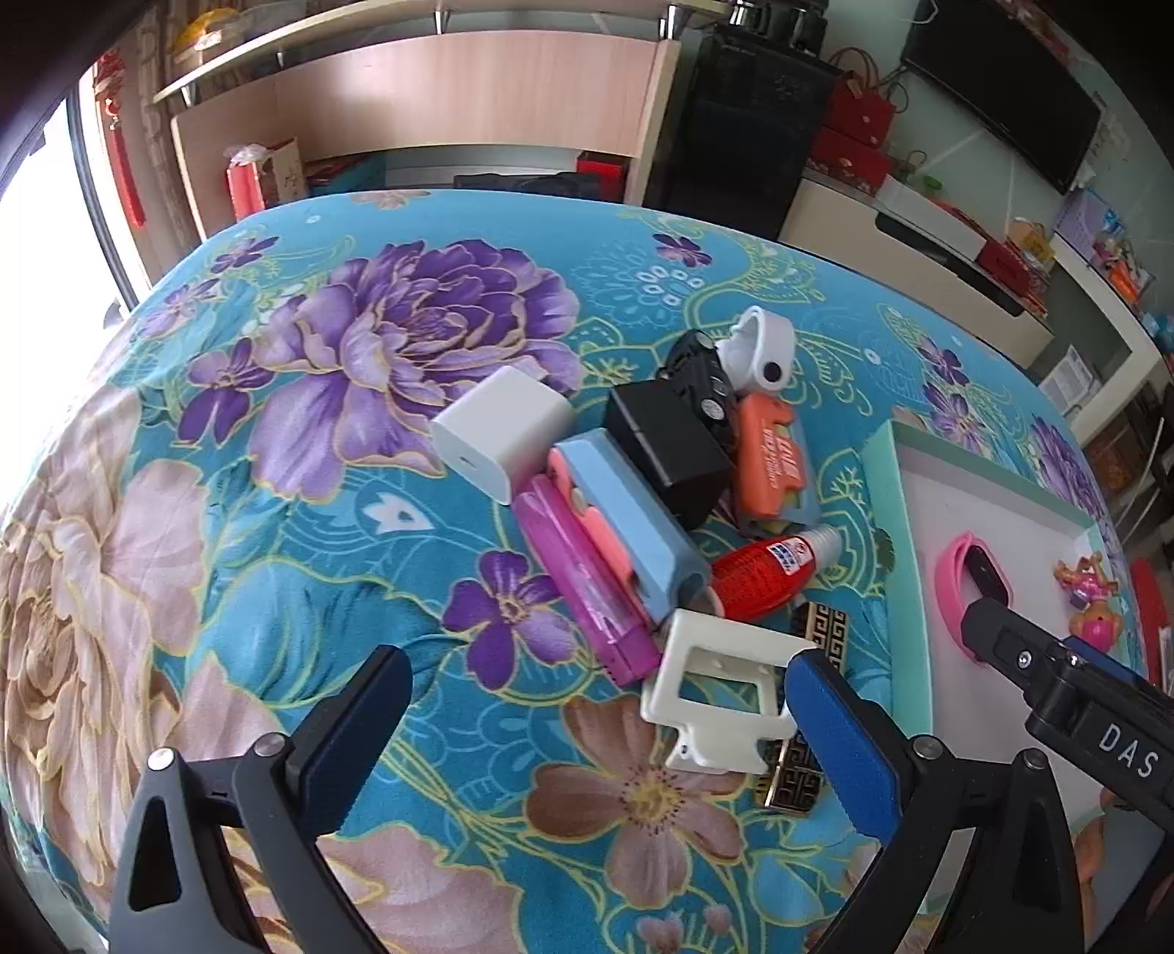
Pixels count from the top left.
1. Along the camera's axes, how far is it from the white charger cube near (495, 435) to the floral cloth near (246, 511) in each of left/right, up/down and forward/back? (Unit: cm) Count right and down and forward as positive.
-11.3, +2.7, -0.7
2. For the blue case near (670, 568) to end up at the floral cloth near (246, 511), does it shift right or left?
left
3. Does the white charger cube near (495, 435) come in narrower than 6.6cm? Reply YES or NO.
YES
